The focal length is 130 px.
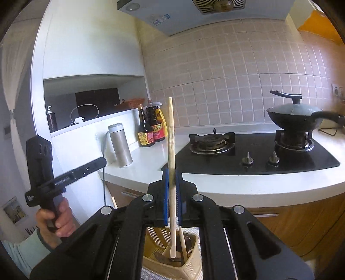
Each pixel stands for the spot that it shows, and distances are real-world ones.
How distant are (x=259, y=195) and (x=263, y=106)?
0.628 metres

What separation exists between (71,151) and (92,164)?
0.423 m

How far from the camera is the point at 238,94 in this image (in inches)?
27.79

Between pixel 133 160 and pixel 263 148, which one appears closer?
pixel 263 148

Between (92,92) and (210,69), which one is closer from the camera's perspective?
(210,69)

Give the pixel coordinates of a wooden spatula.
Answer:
(167, 251)

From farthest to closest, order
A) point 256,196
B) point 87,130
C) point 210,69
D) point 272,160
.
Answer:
1. point 210,69
2. point 87,130
3. point 272,160
4. point 256,196

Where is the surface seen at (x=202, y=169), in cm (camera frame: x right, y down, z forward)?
(10.4, 9.9, 43.8)

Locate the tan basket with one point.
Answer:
[189, 258]

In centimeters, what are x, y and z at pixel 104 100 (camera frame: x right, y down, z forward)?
(-56.9, -34.3, 98.1)

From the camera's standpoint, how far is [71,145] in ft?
1.551

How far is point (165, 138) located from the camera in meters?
0.929

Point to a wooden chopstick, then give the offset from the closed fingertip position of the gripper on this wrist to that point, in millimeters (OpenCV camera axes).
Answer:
[171,138], offset (-2, -39, 4)

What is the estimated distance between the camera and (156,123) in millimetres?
868

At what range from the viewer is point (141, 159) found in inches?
25.19

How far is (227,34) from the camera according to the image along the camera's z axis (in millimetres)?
587

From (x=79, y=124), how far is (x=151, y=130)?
435mm

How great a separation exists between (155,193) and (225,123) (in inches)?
32.19

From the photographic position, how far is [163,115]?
0.958 m

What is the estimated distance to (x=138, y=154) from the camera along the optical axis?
2.351 ft
